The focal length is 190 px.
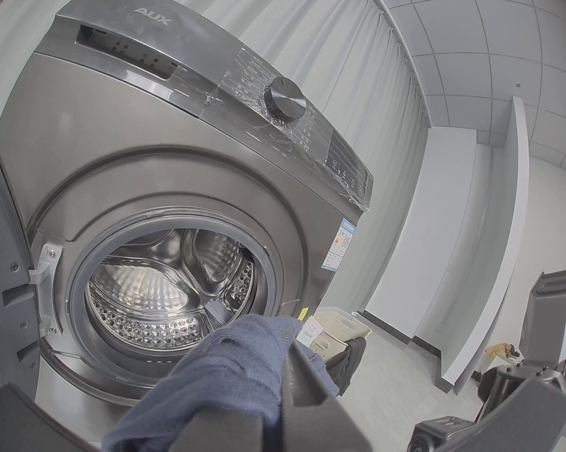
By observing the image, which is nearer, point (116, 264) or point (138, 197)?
point (138, 197)

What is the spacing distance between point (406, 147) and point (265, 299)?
2256 mm

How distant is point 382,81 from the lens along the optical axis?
1.283 metres

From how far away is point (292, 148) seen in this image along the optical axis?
0.252m

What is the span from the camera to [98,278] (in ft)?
1.129

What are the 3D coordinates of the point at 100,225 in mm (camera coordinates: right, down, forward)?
(-191, -3, 148)

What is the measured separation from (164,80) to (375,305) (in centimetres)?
263.4

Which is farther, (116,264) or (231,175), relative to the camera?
(116,264)

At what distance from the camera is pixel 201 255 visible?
526 mm

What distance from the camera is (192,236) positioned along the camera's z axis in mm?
483

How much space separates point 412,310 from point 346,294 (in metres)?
0.948

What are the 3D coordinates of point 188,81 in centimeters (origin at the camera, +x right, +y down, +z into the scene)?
(-9.4, -15.1, 15.4)

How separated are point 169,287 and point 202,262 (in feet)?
0.410

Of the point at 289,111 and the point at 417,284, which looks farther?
the point at 417,284

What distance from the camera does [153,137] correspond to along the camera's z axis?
0.156 m

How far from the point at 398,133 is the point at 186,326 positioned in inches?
85.78

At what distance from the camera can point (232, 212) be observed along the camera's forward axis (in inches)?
9.62

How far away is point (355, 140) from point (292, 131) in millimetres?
1175

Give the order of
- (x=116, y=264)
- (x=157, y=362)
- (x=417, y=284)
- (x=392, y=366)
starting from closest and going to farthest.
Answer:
1. (x=157, y=362)
2. (x=116, y=264)
3. (x=392, y=366)
4. (x=417, y=284)

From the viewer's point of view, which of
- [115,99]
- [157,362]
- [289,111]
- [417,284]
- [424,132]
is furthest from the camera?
[424,132]

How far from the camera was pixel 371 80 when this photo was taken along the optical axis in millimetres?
1182

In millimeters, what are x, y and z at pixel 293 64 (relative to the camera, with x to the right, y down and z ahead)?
(68, -819, 794)

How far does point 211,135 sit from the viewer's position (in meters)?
0.190
